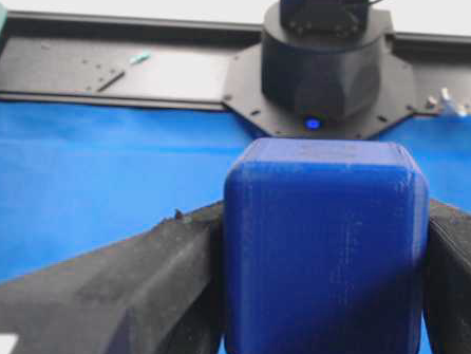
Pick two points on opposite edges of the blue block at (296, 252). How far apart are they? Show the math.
Physical size ≈ 3.8 cm
Edges: (223, 250), (422, 256)
Size in the image = sqrt((422 - 223)^2 + (256 - 250)^2) = 199 px
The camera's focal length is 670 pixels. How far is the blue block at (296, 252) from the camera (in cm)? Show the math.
Depth = focal length * physical size / size in the image = 670 * 3.8 / 199 = 12.8 cm
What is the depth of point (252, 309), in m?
0.129
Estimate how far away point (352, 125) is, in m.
0.645
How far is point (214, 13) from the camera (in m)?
0.835
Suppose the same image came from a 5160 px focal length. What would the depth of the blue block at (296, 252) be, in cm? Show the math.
Depth = focal length * physical size / size in the image = 5160 * 3.8 / 199 = 98.5 cm
